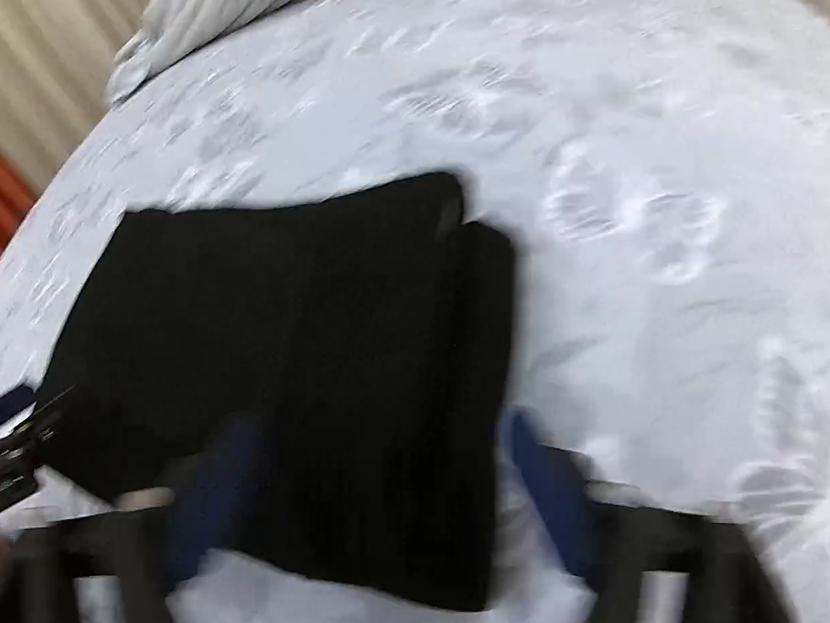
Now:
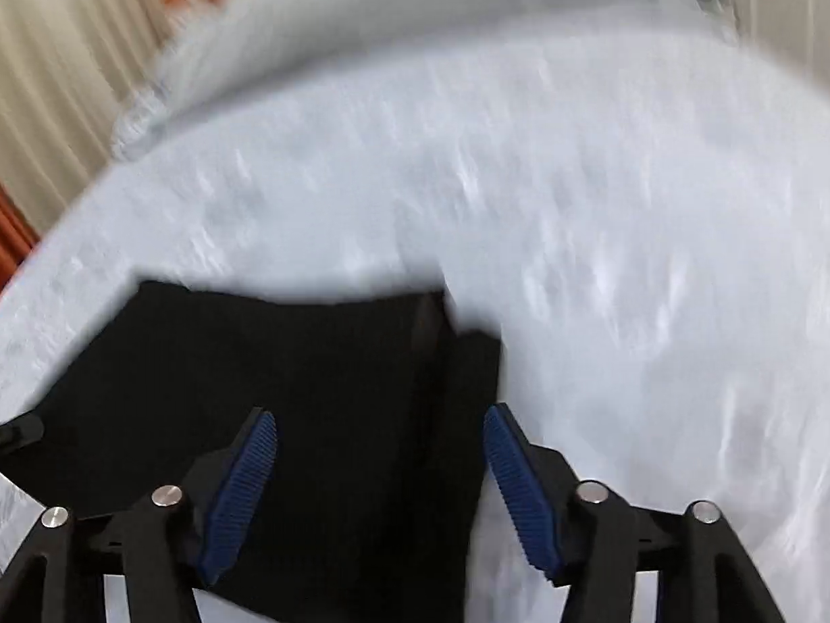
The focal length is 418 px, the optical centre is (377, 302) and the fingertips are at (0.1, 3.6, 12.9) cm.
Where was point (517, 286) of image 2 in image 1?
[536, 205]
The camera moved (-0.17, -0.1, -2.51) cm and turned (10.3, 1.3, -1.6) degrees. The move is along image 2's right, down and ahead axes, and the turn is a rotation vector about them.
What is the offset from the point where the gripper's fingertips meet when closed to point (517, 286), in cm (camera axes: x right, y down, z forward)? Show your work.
In image 1: (536, 205)
Lens distortion: small
With the camera's turn undone = (536, 205) rotated by (-10.3, -1.3, 1.6) degrees = (523, 286)
Shift in x = 523 - 517 = 6 px, too small to triangulate
Depth ~ 26.8 cm
Right of the camera ~ 9.4 cm
Down from the camera ~ -1.1 cm
Offset = (right, down, depth) - fingertips = (9.4, -1.1, 26.8) - (0.1, 3.6, 12.9) = (9.3, -4.7, 13.9) cm
Would closing now pinch that exact spot? no
